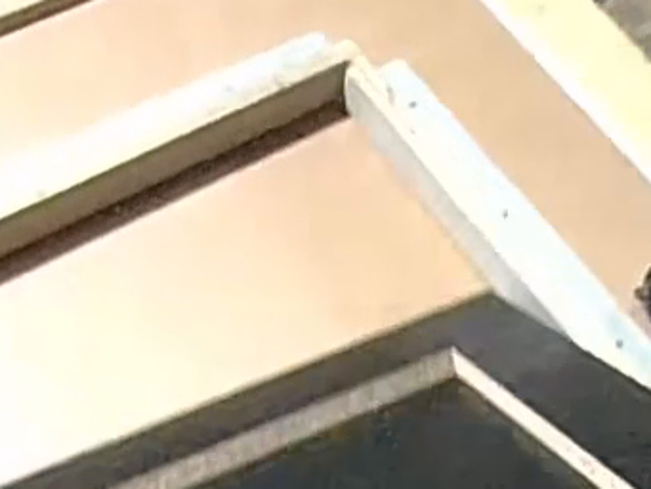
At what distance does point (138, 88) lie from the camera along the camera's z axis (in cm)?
84.8

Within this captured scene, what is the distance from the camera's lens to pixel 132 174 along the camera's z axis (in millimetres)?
722

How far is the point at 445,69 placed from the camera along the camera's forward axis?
0.812 meters

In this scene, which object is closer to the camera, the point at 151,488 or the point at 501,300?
the point at 151,488

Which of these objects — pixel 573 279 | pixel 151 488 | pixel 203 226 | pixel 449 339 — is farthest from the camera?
pixel 203 226

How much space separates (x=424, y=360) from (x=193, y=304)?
255mm

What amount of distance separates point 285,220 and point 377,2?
0.649 ft

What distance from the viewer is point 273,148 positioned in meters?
0.759

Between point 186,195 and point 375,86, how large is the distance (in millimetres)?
152

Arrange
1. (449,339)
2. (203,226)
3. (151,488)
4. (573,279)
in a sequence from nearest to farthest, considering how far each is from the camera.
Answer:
(151,488), (449,339), (573,279), (203,226)

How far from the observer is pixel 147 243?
76.6 centimetres

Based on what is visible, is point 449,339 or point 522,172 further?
point 522,172

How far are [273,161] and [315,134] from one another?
3.5cm

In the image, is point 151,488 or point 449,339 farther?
point 449,339

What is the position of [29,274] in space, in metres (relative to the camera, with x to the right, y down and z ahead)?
(-0.200, 0.020, 0.734)

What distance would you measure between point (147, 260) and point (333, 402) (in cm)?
23.2

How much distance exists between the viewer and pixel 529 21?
2.718ft

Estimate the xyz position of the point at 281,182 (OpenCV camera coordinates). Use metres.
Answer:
(-0.031, -0.045, 0.776)

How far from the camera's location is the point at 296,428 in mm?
589

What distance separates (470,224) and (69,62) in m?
0.339

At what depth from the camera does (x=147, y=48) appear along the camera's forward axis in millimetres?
840

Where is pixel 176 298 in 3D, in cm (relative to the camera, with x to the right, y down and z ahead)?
(-11.1, 4.1, 81.0)

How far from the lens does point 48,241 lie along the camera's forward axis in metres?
0.722
